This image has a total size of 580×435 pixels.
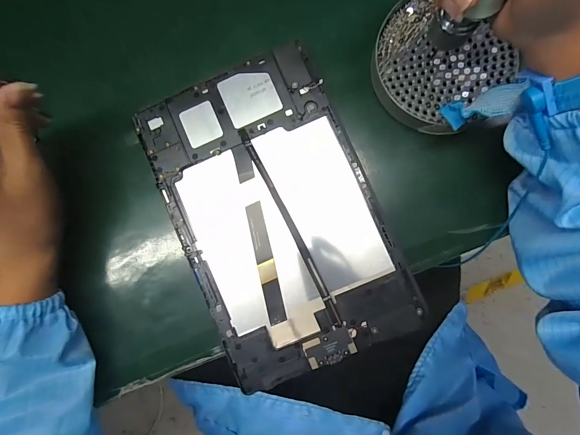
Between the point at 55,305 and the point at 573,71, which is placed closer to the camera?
the point at 573,71

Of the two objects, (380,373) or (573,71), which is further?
(380,373)

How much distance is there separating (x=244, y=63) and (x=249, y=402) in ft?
1.208

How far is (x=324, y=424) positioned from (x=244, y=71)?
353 mm

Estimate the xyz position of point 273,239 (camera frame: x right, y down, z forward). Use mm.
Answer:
(-14, 17, 242)

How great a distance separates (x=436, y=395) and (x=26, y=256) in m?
0.416

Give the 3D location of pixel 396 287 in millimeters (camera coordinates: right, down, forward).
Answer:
(80, 52, 234)

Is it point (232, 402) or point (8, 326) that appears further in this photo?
point (232, 402)

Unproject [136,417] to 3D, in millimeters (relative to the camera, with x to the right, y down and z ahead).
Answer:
(-492, 640, 956)

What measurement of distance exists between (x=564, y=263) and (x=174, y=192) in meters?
0.299

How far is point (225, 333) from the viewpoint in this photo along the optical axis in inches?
9.28

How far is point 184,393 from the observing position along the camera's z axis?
43.1cm

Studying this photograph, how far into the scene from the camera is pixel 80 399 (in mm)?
234

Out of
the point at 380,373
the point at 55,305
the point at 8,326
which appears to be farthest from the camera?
the point at 380,373

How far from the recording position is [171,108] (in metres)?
0.246

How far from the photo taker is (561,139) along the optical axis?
0.199m

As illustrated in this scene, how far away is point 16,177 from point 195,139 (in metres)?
0.120

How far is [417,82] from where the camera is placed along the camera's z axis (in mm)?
258

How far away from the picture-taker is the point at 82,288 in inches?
10.30

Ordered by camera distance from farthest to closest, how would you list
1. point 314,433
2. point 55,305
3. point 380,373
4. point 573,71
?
point 380,373 → point 314,433 → point 55,305 → point 573,71

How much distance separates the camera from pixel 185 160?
0.243 metres

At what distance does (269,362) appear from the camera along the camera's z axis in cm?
23.4

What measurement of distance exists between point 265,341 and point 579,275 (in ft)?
0.751
